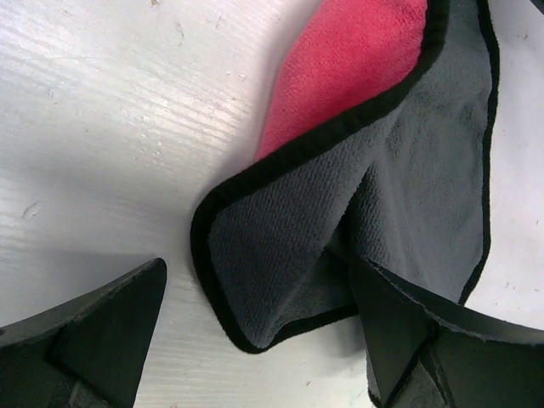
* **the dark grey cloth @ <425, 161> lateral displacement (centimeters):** right by 10.5
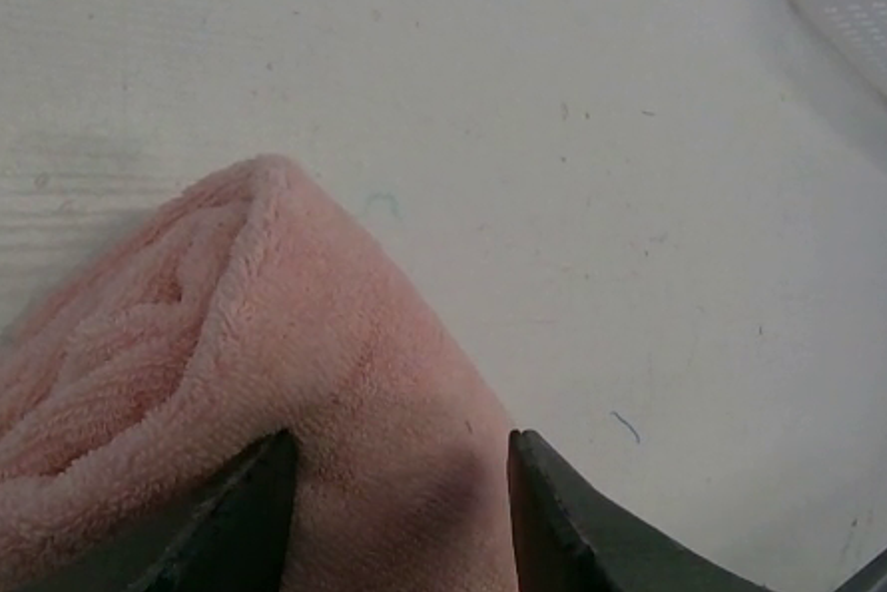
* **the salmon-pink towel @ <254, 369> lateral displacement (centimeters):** left by 2.4
